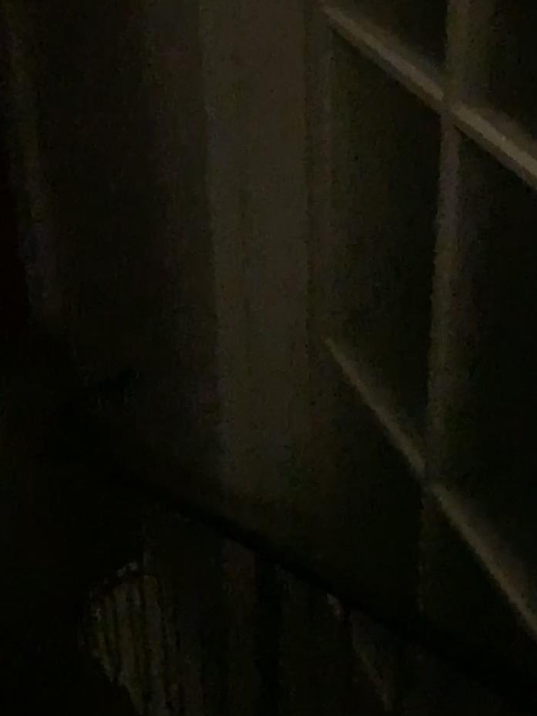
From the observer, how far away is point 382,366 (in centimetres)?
317

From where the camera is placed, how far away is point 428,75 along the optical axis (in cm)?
239

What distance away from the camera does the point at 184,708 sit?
3303mm

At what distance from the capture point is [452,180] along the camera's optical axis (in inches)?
89.4

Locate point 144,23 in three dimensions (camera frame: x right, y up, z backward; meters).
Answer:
(-0.35, 0.94, -3.49)

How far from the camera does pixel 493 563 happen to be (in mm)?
2371

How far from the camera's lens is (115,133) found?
14.0 feet

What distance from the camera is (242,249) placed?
315 centimetres

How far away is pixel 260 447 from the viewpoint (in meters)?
3.52

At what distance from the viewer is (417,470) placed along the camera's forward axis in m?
2.73

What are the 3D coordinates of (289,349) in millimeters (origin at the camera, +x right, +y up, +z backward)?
(56, 25, -3294)
